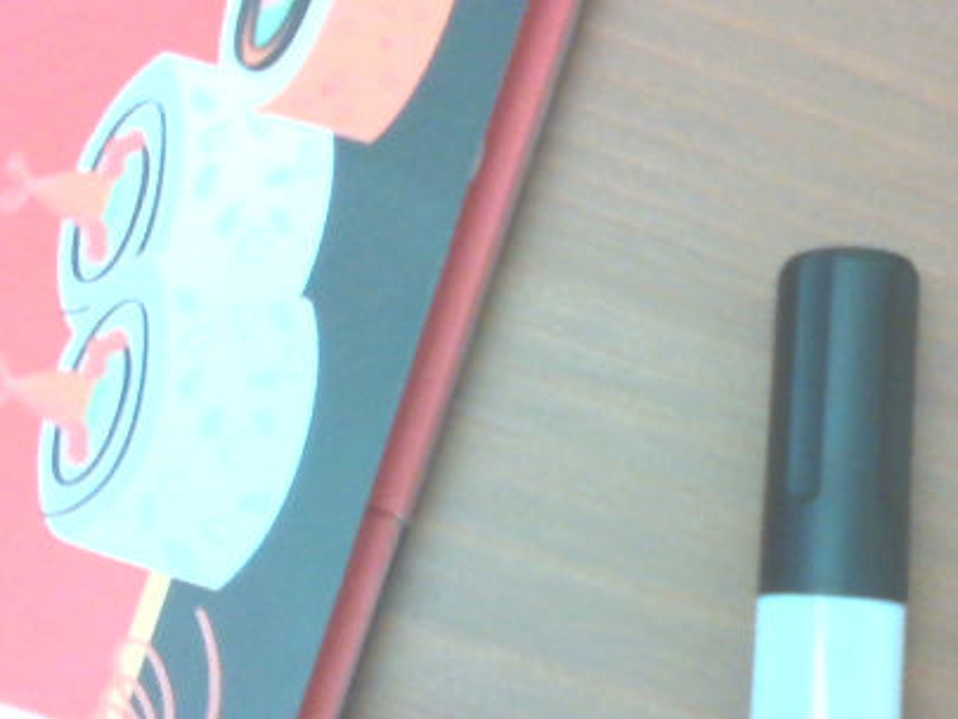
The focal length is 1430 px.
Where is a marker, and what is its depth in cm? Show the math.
Location: (831, 611)
Edge pixels: (756, 671), (903, 677)
Size in pixels = sqrt((903 - 756)**2 + (677 - 671)**2) = 147 px
Physical size ~ 1.4 cm
Depth = focal length * physical size / size in pixels = 1430 * 1.4 / 147 = 13.6 cm
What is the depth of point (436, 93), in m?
0.142
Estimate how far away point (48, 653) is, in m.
0.139
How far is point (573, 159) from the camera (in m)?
0.152
